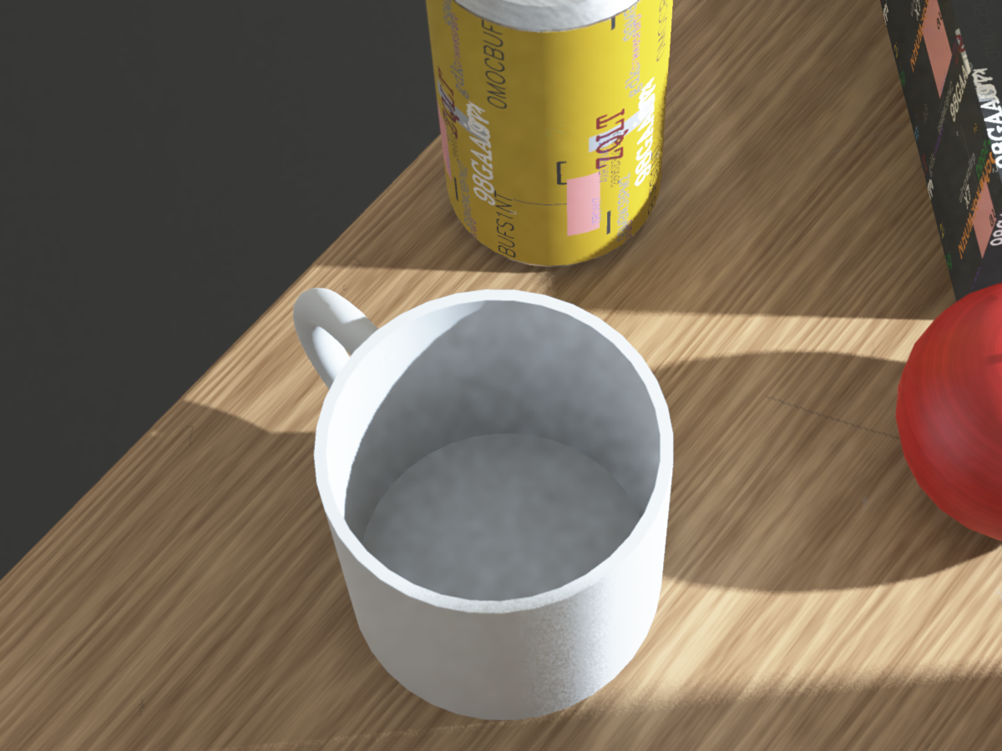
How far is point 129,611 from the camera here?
53.6 centimetres

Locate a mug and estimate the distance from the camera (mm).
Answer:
[492,493], 544 mm

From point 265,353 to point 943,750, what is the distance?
0.224m

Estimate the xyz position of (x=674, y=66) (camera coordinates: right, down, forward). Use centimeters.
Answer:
(5.5, -9.9, 61.6)

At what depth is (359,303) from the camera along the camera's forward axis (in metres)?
0.579

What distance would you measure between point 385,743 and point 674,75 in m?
0.235

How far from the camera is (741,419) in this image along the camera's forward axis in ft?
1.825

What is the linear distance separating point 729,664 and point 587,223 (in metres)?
0.133

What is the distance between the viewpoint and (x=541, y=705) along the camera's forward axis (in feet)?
1.671

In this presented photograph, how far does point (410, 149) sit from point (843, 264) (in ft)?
2.884

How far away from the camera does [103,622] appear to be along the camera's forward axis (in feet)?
1.753

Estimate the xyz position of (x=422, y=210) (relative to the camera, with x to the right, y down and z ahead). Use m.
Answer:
(-0.024, -0.051, 0.594)

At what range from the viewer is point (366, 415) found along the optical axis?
0.500 meters

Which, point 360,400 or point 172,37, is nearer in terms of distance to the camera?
point 360,400

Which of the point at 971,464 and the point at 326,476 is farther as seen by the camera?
the point at 971,464

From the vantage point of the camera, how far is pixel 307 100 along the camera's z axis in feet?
4.775

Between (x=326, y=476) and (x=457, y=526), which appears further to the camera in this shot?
(x=457, y=526)

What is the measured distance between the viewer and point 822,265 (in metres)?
0.579
